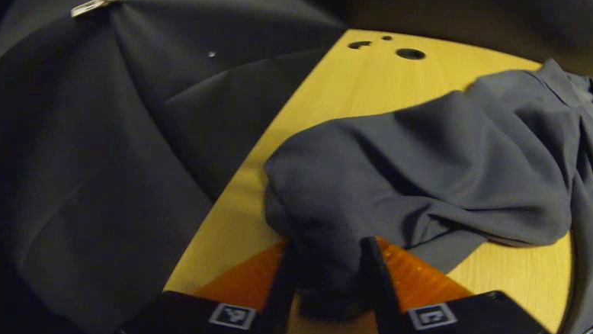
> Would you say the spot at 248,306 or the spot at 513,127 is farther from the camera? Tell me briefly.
The spot at 513,127, I'd say.
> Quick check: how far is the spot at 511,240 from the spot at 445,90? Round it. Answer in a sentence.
That's roughly 0.24 metres.
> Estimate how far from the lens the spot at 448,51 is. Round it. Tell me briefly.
Roughly 0.34 metres from the viewpoint.
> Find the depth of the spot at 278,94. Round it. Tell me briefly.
Maybe 0.54 metres.
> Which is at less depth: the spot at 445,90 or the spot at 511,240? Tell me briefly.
The spot at 511,240, it seems.
